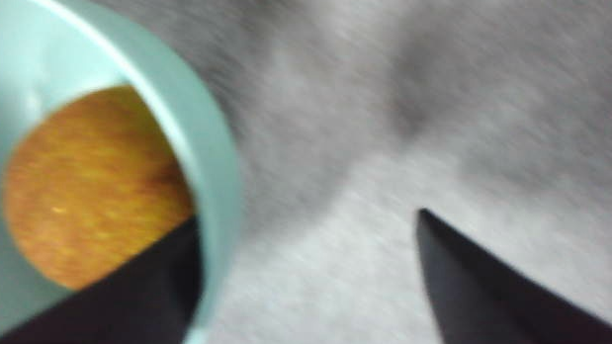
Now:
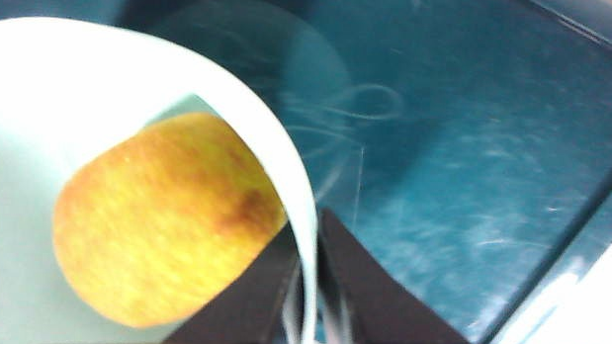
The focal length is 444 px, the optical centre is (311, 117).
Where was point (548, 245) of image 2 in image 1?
out of view
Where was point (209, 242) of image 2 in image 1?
moved
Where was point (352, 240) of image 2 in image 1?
on the gripper
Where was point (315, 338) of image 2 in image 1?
out of view
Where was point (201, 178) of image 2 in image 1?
moved
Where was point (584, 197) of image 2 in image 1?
out of view
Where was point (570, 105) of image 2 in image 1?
out of view
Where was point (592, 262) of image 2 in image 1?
out of view
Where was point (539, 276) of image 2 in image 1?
out of view
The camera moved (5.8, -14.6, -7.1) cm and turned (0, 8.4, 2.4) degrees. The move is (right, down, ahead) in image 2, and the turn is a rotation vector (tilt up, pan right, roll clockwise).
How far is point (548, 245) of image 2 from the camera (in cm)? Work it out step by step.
In image 1: out of view, so can't triangulate
Depth by eye: about 16.3 cm
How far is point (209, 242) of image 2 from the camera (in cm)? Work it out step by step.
In image 1: it moved, so can't triangulate
Depth by eye: about 11.7 cm
